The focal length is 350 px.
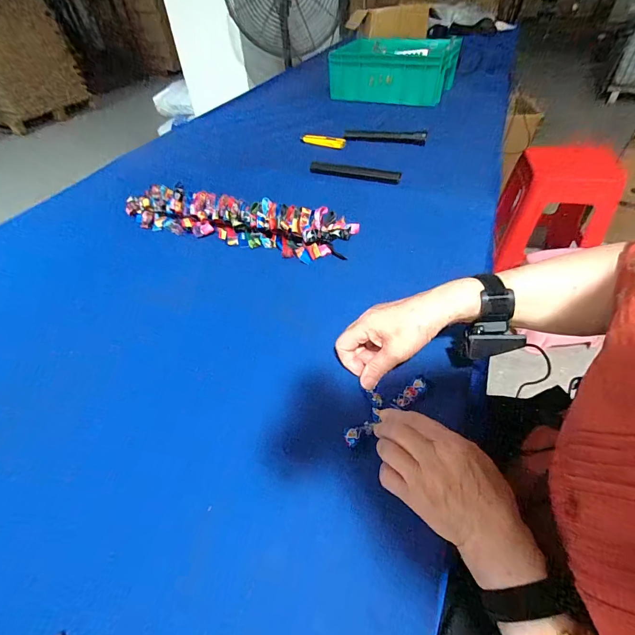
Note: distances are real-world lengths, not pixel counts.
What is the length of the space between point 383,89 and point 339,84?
158 millimetres

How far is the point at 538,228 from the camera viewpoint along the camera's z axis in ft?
5.492

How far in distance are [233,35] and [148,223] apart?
151.3 centimetres

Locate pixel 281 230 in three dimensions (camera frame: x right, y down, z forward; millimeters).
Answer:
(-65, -157, 637)

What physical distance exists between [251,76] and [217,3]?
457 millimetres

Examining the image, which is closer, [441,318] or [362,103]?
[441,318]

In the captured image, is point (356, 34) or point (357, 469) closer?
point (357, 469)

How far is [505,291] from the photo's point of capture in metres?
0.377

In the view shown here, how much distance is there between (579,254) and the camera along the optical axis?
38.1 centimetres

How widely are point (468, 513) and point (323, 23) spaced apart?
2023 millimetres

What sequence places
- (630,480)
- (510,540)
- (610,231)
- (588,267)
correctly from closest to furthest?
(630,480)
(510,540)
(588,267)
(610,231)

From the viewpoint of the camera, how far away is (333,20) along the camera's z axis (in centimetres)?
160.2

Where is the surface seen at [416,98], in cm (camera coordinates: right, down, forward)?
(34.9, -76.7, 122.9)

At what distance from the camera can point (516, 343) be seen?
39.9 cm

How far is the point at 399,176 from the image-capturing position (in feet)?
2.545

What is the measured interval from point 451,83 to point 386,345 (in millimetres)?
1377

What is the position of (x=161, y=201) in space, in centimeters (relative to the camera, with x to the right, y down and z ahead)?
(-32.1, -23.7, 71.5)

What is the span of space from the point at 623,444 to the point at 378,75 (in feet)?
4.420

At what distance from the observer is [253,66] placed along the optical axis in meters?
1.809

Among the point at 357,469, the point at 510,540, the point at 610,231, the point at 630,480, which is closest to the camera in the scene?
the point at 630,480

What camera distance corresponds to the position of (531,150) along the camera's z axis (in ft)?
4.648

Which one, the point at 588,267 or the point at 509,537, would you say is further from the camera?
the point at 588,267

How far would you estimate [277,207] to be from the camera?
2.237 feet
